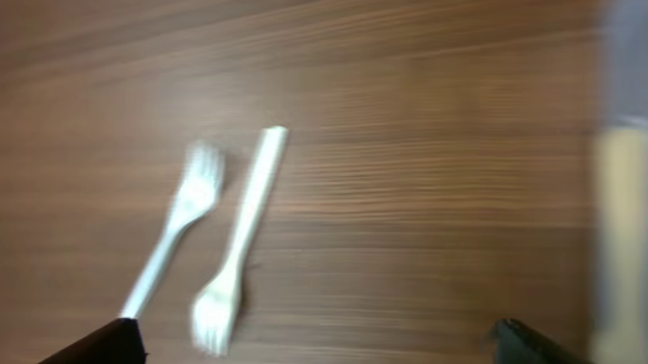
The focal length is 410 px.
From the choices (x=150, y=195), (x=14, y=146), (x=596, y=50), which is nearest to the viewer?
(x=596, y=50)

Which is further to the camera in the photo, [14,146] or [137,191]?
[14,146]

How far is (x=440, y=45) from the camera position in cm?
24.9

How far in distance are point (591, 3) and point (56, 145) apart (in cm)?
38.4

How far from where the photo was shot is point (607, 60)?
22.6cm

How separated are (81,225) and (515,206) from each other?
0.32m

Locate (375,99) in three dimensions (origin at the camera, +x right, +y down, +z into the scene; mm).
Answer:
(33, -52, 259)

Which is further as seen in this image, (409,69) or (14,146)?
(14,146)

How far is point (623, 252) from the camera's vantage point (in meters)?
0.22

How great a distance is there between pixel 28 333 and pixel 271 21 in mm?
323

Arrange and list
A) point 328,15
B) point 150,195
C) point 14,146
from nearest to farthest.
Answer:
point 328,15 → point 150,195 → point 14,146

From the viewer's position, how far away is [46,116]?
1.071 ft

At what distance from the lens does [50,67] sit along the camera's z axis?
1.069 ft

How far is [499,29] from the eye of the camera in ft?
0.79

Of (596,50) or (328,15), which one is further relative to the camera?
(328,15)

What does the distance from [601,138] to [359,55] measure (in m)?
0.15

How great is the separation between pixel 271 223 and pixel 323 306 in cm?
6.5

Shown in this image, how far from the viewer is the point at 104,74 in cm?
31.2

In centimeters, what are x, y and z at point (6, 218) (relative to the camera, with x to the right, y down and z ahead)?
(-27.0, 3.1, 33.7)

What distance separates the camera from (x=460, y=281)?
245 millimetres

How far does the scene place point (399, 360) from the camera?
253 mm

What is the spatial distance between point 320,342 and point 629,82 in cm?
23.8

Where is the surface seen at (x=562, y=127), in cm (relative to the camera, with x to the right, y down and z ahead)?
(13.6, -3.1, 23.1)
